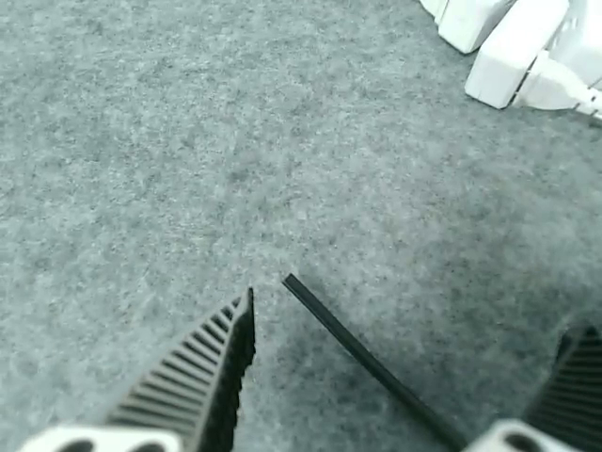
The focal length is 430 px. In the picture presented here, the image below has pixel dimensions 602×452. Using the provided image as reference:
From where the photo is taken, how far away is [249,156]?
0.160 metres

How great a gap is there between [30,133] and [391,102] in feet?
0.455

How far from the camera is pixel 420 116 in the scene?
0.164 m

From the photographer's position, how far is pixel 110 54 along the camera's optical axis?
0.567 feet

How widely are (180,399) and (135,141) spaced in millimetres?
108

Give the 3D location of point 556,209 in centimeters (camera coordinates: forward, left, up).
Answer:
(15.6, -9.6, 0.6)

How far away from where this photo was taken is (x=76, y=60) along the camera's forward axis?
17.2 cm

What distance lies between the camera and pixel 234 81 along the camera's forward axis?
16.7 centimetres

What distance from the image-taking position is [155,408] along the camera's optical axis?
8.2cm

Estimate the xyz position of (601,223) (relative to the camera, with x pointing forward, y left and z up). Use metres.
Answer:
(0.154, -0.112, 0.001)

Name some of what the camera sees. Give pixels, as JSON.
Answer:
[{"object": "black cord", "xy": [367, 358]}]

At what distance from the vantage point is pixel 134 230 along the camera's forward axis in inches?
6.02

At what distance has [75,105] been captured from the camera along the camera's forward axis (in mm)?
167

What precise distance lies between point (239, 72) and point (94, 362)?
0.118 metres

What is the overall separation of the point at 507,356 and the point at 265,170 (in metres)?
0.106
